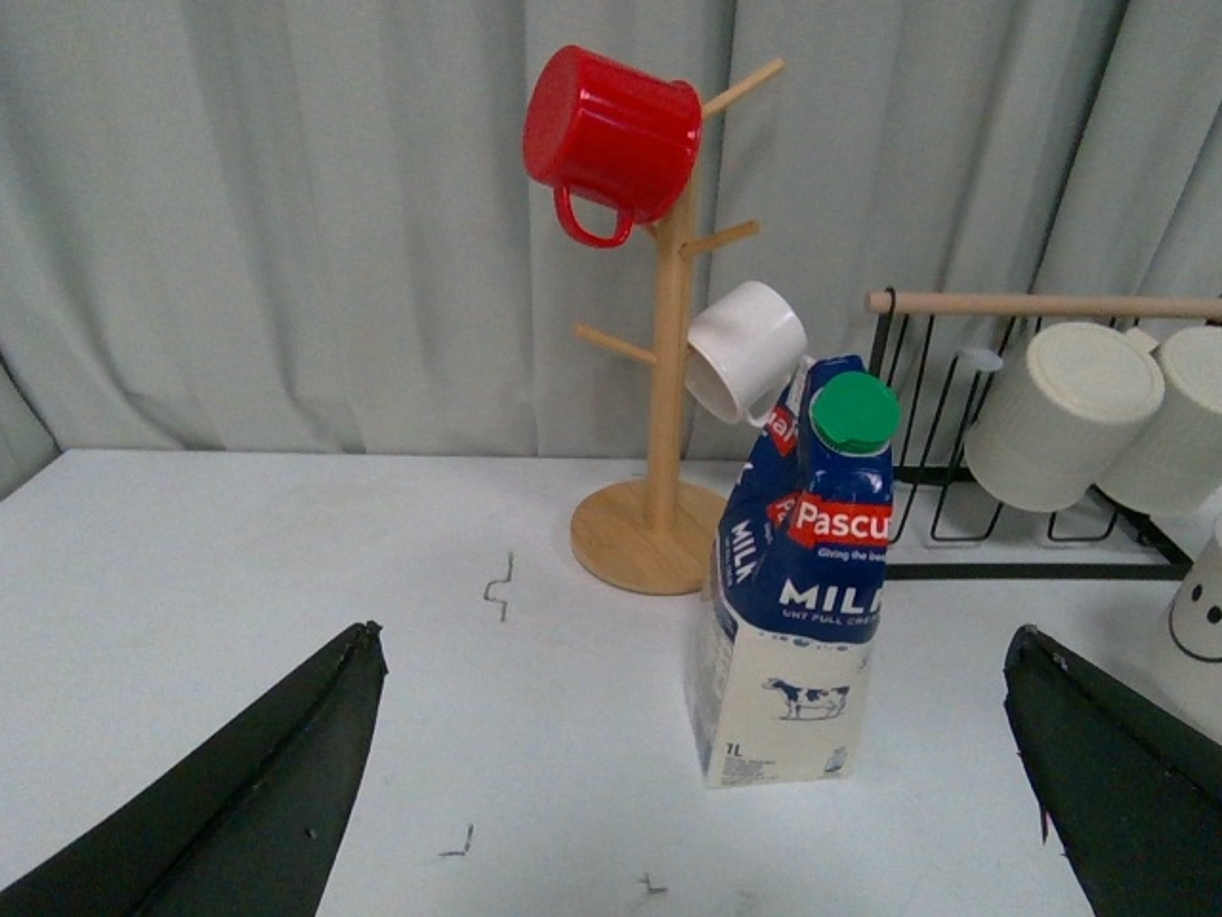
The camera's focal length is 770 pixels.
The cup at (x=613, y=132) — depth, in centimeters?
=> About 35.7 centimeters.
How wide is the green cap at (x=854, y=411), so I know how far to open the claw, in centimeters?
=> Around 3.1 centimeters across.
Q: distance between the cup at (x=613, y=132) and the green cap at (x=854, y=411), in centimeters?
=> Approximately 18.0 centimeters.
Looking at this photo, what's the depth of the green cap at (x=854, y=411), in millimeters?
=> The depth is 278 millimeters.
